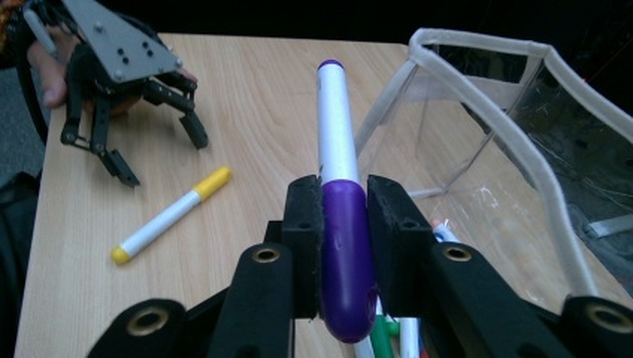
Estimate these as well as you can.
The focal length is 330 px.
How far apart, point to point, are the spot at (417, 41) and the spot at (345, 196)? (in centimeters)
approx. 17.4 centimeters
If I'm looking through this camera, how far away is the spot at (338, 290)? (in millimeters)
approx. 85 millimeters
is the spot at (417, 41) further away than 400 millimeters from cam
no
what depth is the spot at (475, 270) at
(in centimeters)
approx. 6.5 centimeters
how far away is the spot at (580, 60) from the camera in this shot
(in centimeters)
approx. 159.4 centimeters
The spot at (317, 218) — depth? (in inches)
approx. 3.2 inches
